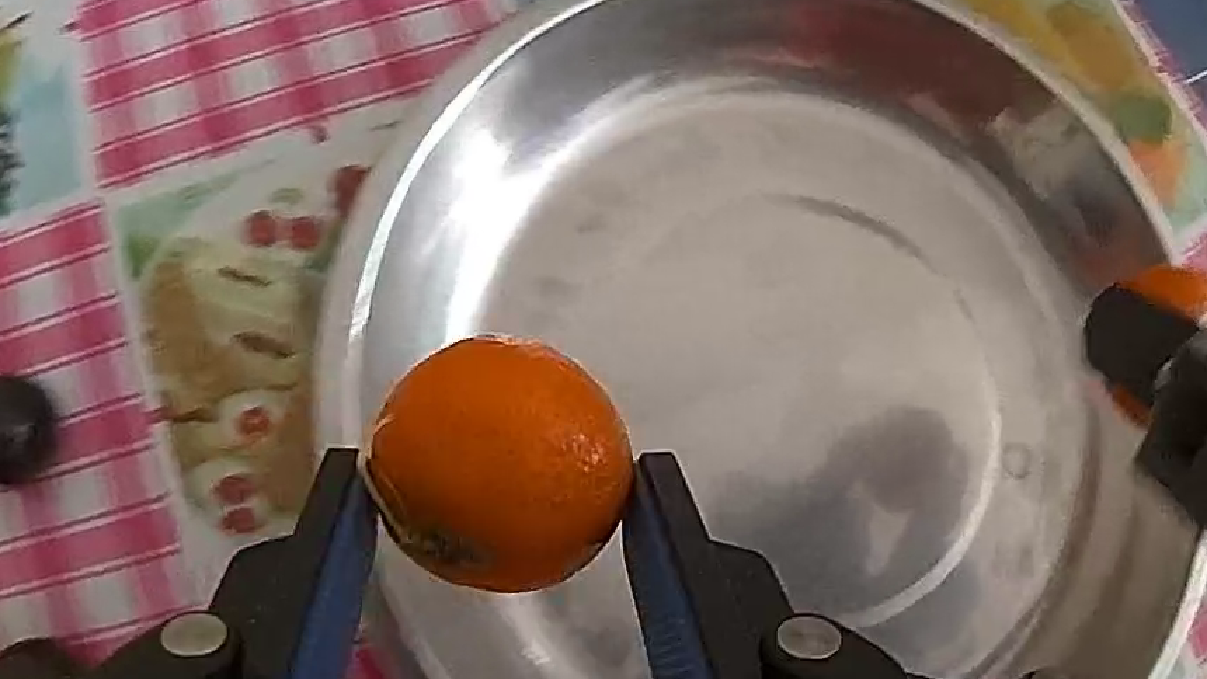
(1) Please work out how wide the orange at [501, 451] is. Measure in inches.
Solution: 1.3 inches.
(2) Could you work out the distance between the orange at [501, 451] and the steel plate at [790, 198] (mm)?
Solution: 147 millimeters.
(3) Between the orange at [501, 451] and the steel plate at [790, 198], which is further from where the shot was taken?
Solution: The steel plate.
